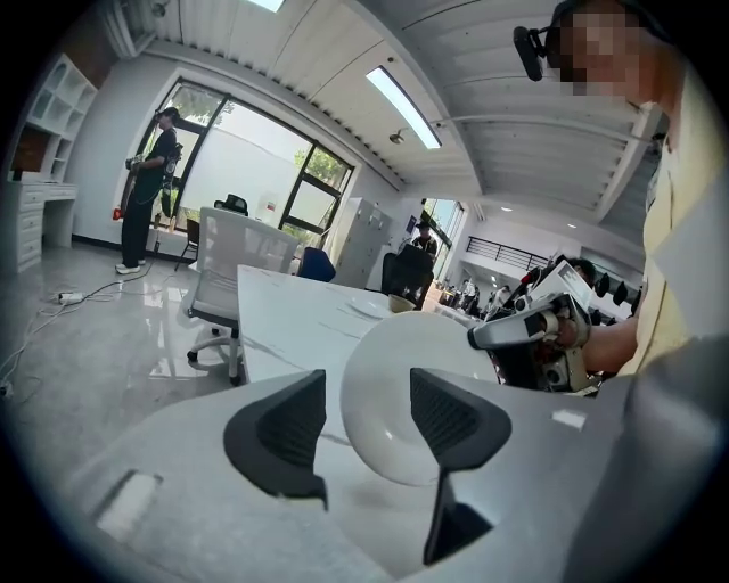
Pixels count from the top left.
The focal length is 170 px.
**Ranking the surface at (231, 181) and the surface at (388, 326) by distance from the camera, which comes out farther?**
surface at (231, 181)

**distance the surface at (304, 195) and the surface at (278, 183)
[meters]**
0.52

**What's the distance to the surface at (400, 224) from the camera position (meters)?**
4.24

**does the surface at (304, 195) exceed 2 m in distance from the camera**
yes

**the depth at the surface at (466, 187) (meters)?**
2.69

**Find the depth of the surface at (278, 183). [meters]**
2.44

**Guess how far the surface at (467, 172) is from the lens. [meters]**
2.40

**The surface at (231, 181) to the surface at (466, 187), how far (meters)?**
3.97

